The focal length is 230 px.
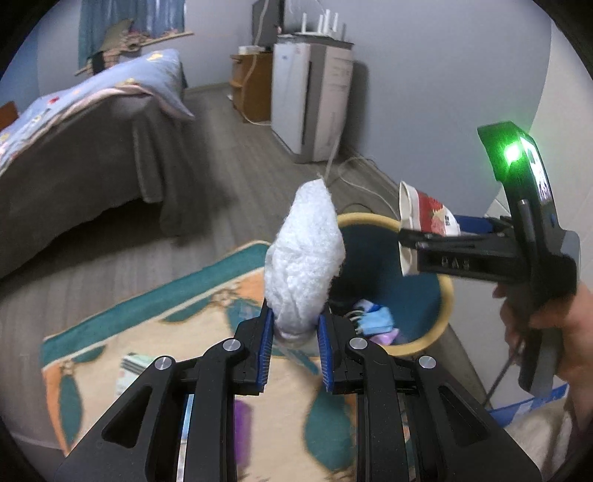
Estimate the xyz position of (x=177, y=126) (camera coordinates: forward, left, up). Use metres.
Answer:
(0.617, 0.401, 0.398)

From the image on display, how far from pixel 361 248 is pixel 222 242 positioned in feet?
1.41

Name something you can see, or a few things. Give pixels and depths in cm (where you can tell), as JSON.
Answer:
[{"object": "crumpled white tissue wad", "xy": [306, 256], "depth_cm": 12.2}, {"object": "pack", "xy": [426, 213], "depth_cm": 21.3}, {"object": "white appliance", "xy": [311, 100], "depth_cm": 79.5}, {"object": "round teal bin", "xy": [434, 297], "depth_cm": 33.3}, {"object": "bed", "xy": [74, 148]}]

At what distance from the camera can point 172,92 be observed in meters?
0.51

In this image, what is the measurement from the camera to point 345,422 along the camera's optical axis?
0.20 meters

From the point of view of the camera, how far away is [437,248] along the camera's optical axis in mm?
130

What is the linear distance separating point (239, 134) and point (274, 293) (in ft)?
4.40

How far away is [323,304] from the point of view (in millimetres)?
113

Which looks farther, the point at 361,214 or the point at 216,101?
the point at 216,101

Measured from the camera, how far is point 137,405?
0.04 metres

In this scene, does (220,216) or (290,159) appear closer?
(220,216)

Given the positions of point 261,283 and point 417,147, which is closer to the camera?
point 261,283

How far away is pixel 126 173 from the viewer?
0.49 meters

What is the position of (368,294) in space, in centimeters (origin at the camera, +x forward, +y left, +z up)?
(52.1, -17.1, -11.9)

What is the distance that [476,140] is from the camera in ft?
1.46

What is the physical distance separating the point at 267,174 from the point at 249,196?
0.556 ft

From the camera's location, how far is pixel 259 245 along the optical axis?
1.246 ft

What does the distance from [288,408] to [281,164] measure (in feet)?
3.17
